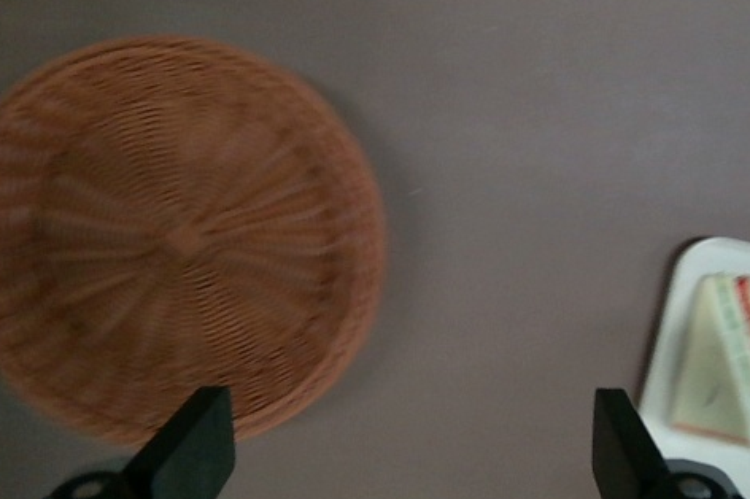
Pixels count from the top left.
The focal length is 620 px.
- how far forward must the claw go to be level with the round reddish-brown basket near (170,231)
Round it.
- 30 centimetres along the approach axis.
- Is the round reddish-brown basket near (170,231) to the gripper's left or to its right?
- Left, I think.
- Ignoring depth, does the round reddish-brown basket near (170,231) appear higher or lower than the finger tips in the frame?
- The round reddish-brown basket near (170,231) is higher in the frame.
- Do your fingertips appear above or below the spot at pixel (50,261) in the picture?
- In the picture, the fingertips are below the spot at pixel (50,261).
